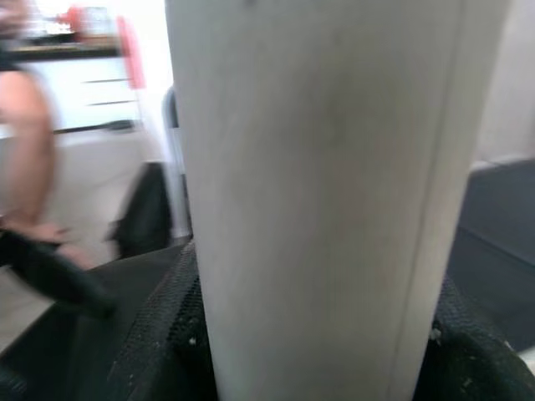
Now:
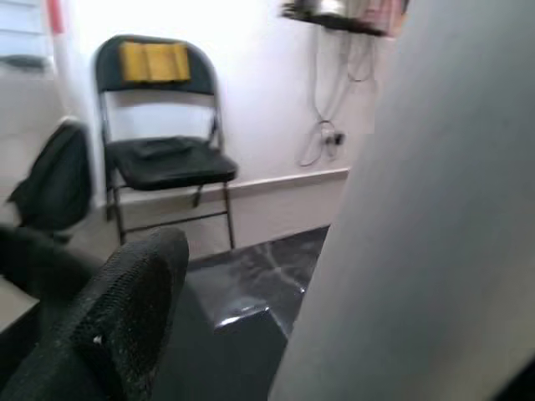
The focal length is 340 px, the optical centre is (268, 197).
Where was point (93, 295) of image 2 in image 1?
on the gripper
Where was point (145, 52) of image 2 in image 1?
hidden
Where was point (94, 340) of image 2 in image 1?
on the gripper
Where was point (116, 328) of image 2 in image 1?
on the gripper
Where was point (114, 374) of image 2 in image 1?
on the gripper
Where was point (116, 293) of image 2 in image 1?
on the gripper
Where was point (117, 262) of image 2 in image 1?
on the gripper
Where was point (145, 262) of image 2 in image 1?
on the gripper
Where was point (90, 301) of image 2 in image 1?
on the gripper
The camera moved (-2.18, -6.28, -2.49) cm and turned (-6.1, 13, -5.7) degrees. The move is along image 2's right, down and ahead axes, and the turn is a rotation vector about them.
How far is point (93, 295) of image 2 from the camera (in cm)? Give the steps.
Same point in image 1: it moves with the camera, so can't triangulate
Estimated depth ~ 6.3 cm
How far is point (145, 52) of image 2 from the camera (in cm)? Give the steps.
Same point in image 1: hidden, so can't triangulate
Estimated depth ~ 98.3 cm
